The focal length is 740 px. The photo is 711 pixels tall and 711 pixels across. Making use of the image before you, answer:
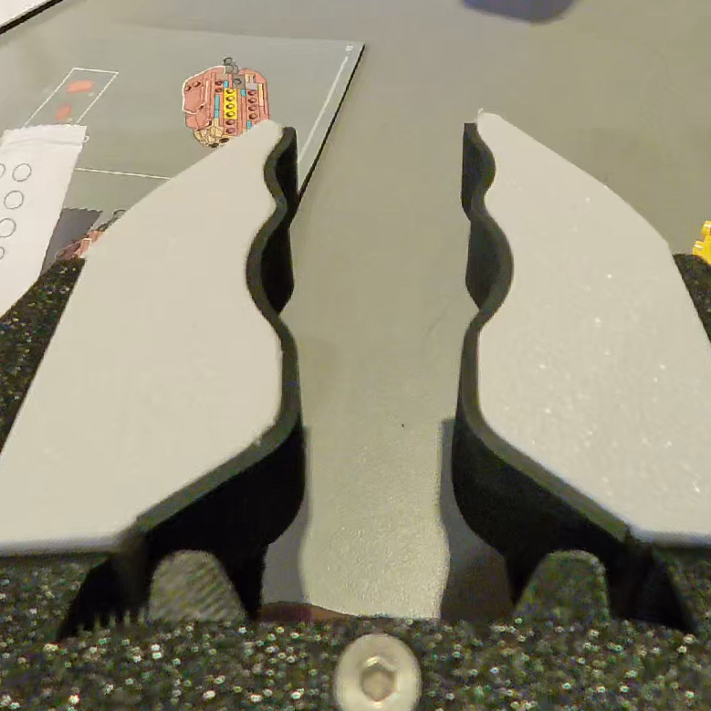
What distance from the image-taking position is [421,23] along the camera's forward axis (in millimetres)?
297

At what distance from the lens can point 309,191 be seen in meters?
0.25

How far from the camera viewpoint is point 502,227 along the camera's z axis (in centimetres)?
9.6

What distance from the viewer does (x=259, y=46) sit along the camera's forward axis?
0.973 feet

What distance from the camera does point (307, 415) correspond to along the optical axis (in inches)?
7.96
